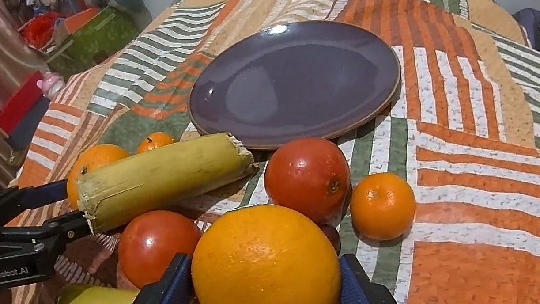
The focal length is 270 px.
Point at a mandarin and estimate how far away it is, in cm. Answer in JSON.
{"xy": [382, 205], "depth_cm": 12.0}
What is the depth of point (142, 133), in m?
0.264
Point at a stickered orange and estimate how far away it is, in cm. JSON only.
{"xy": [267, 275], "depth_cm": 9.1}
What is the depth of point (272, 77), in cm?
24.7
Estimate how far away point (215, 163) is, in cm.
16.7
